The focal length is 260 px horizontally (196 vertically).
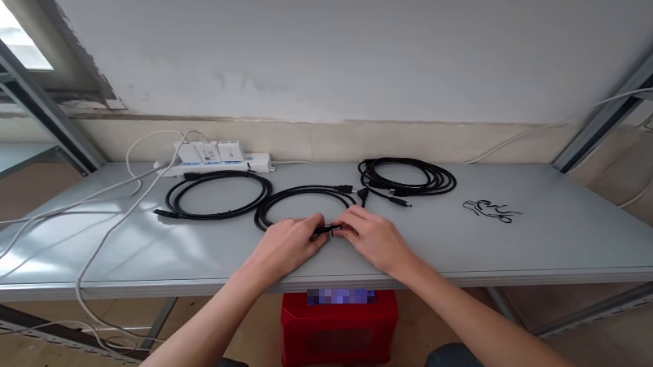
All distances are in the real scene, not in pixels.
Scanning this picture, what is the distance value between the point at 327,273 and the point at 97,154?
0.62m

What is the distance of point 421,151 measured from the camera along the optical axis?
1.985 ft

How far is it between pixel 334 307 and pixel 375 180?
0.41m

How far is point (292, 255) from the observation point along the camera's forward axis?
1.076ft

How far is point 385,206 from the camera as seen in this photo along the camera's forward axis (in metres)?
0.47

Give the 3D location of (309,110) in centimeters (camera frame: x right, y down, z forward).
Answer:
(-3.5, -21.2, 60.2)

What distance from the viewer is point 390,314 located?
1.927ft

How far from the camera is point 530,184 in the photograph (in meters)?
0.55

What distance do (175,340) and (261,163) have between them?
16.89 inches

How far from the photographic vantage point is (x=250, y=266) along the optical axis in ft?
1.00

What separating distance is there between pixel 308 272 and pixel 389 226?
13.3 cm

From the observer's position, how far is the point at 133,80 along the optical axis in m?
0.54

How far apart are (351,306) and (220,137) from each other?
599mm

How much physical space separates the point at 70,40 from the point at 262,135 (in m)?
0.35

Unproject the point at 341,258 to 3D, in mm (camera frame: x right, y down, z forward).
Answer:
(22, 137, 343)

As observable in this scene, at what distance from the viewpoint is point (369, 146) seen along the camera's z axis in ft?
1.96

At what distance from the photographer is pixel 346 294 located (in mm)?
569

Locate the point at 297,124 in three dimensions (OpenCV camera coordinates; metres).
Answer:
(-0.061, -0.171, 0.592)
